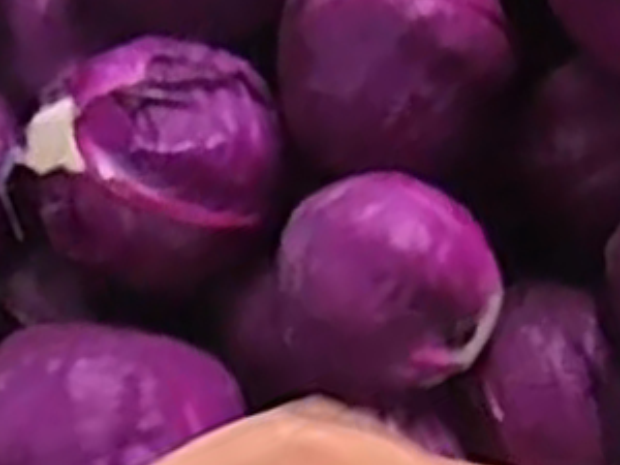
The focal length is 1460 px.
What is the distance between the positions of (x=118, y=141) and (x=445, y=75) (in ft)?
0.475

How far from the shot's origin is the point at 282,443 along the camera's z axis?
243mm

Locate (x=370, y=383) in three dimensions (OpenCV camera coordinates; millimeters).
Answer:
(26, 64, 620)

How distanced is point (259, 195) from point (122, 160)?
0.196 ft

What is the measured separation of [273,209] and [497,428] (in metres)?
0.139

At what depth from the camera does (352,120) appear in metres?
0.651

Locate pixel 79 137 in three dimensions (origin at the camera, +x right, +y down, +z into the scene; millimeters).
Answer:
(-98, -41, 665)

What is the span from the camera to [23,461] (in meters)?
0.634

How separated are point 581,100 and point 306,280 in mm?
175

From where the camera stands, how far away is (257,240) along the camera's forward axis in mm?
653

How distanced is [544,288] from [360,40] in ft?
0.463

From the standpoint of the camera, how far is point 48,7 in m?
0.762

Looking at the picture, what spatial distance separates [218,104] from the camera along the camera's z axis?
672 mm

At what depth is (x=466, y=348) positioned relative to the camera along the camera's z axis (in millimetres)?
620

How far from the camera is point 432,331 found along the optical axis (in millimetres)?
613

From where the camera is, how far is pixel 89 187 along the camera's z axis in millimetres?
659

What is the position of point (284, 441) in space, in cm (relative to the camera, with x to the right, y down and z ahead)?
(-0.4, 3.4, 24.3)
